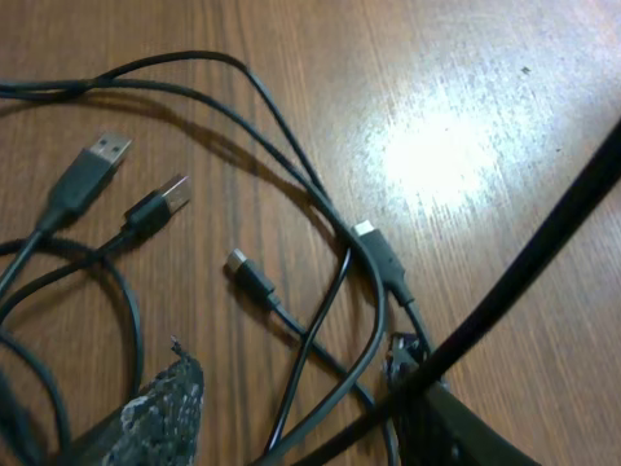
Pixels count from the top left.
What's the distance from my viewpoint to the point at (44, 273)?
Its depth is about 161 mm.
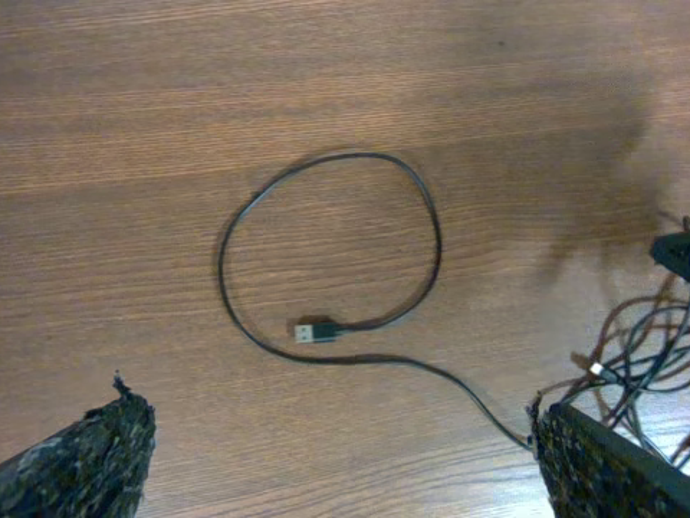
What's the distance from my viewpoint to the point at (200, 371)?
Its depth is about 345 mm.
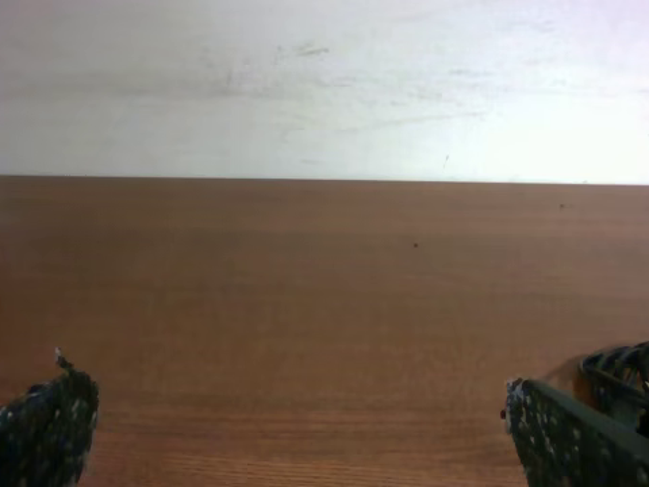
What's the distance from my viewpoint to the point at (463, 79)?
Its depth is about 551 mm.
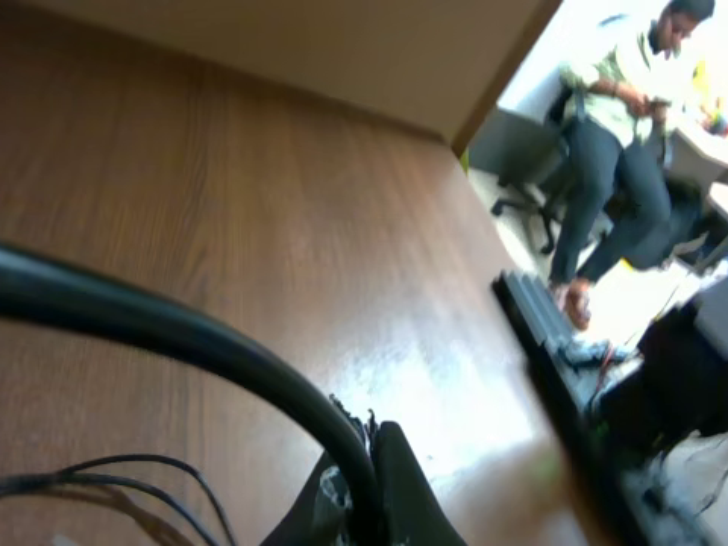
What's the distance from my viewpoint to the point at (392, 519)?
Its depth is about 61 mm.
